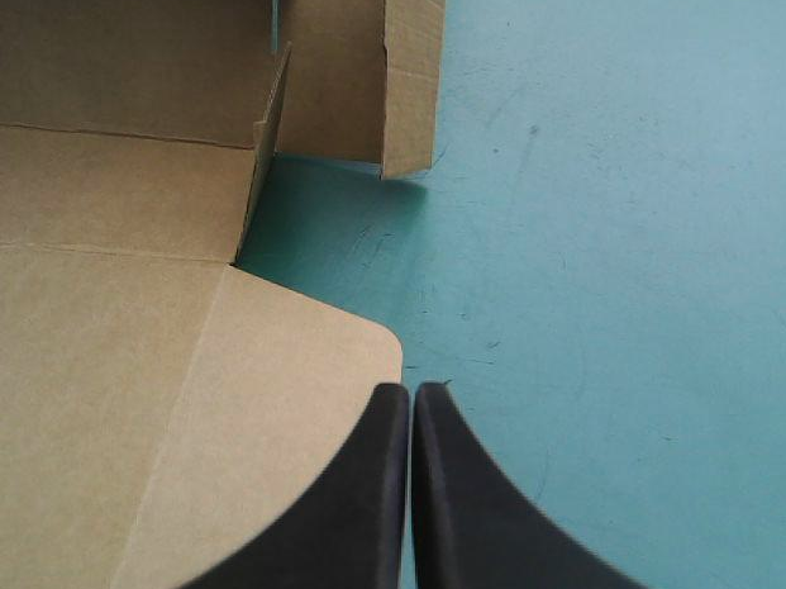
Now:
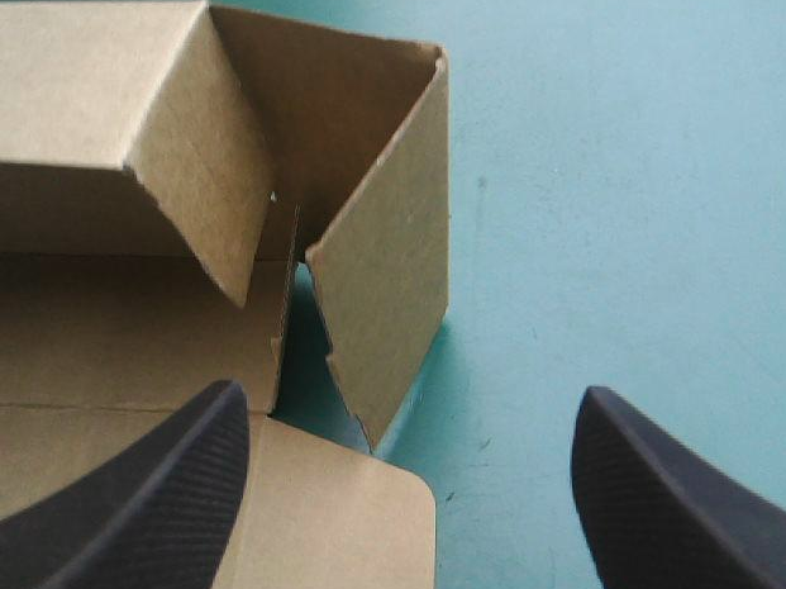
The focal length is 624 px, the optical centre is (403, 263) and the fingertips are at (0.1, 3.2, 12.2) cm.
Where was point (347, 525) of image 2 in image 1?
[307, 362]
